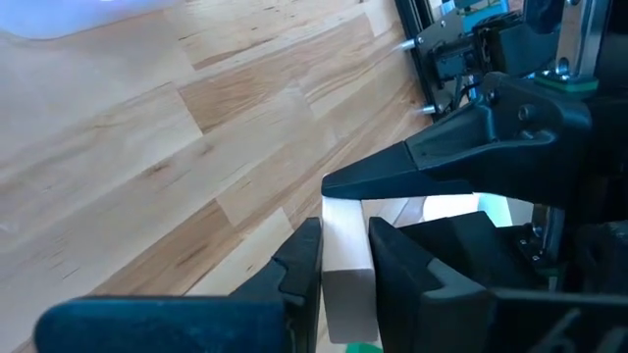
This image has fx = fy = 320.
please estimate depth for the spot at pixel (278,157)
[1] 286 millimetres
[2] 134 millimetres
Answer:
1
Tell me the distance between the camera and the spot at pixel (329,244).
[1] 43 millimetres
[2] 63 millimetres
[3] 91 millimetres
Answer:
3
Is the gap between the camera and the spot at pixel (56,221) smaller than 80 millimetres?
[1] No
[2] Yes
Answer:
1
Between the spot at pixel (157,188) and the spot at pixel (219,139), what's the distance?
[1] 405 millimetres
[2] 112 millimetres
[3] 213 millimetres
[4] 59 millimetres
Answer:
4
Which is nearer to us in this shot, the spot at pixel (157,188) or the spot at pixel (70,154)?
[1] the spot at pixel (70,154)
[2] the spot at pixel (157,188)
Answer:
1
